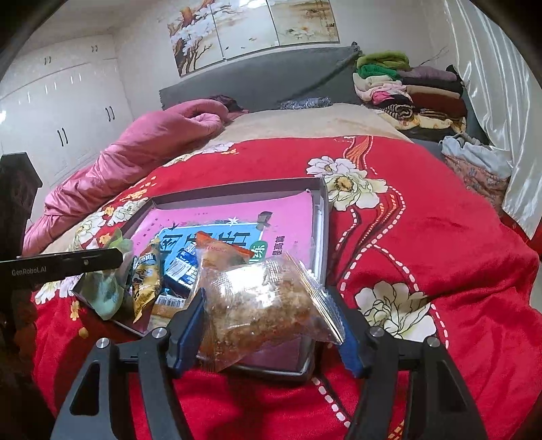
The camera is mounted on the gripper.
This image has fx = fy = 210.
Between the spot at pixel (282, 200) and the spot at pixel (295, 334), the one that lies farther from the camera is the spot at pixel (282, 200).
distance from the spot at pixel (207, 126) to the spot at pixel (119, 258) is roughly 945 mm
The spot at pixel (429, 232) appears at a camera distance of 156 mm.
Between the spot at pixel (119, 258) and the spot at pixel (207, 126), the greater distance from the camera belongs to the spot at pixel (207, 126).
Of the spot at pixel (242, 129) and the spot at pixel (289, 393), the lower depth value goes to the spot at pixel (289, 393).
